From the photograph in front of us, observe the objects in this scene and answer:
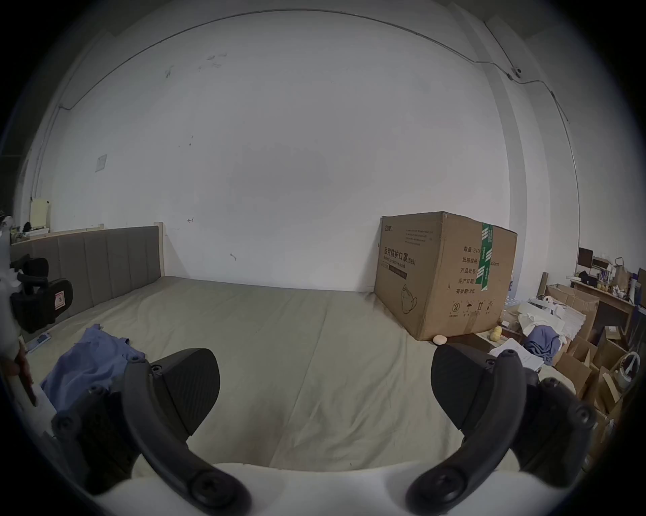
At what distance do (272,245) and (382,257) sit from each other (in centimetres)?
68.0

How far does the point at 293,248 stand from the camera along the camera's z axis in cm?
116.4

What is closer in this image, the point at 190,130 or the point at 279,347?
the point at 279,347

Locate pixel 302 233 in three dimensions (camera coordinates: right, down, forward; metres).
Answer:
(-0.120, -0.152, 1.155)

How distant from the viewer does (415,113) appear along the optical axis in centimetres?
104.8

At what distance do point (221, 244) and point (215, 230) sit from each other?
10.1cm

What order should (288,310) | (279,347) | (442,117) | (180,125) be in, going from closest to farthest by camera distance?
1. (279,347)
2. (288,310)
3. (180,125)
4. (442,117)

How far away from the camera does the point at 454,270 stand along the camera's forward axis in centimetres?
60.4

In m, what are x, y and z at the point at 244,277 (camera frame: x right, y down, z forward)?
(-0.507, 0.126, 1.166)

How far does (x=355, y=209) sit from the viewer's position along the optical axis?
1.156 metres

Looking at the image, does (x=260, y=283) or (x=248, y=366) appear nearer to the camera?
(x=248, y=366)

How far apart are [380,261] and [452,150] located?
3.531 ft

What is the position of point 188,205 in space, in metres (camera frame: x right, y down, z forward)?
(-0.901, -0.355, 1.056)

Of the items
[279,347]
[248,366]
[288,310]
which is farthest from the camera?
[288,310]

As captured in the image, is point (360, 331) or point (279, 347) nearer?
point (279, 347)

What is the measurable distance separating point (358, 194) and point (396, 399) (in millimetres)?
1079

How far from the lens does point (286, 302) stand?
93.8 cm

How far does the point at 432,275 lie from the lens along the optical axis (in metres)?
0.622

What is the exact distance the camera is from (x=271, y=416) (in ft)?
0.986

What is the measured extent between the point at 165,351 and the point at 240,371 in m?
0.259

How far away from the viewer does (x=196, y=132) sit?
964 millimetres

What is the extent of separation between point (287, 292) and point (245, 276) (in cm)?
31.4

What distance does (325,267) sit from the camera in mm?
1199
